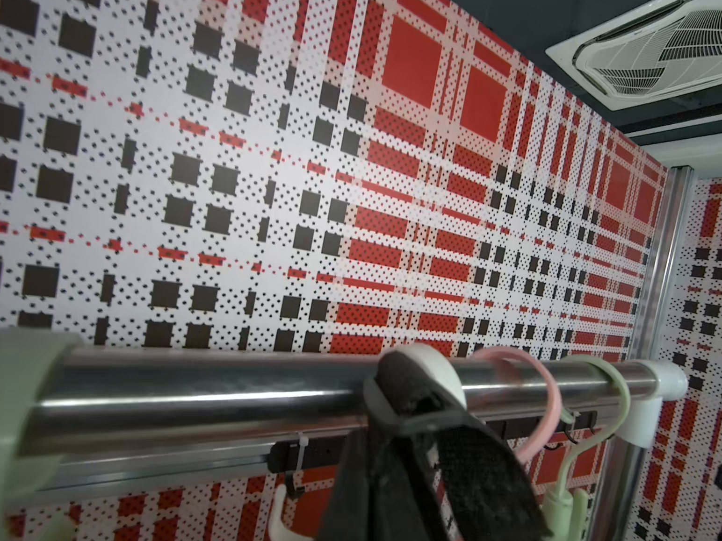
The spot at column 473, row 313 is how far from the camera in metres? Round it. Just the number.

0.44

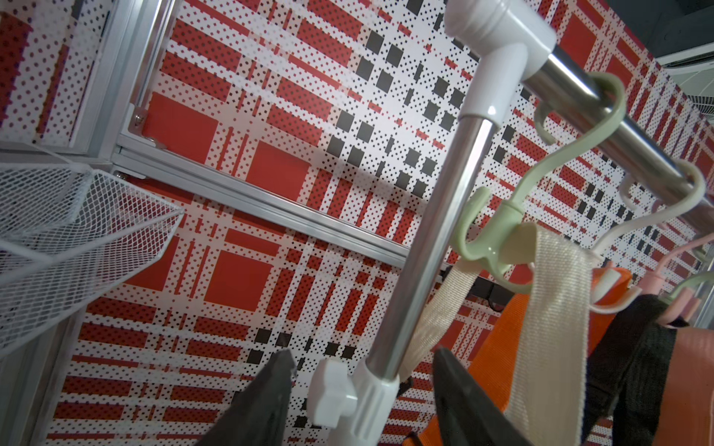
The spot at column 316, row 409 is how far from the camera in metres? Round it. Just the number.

0.13

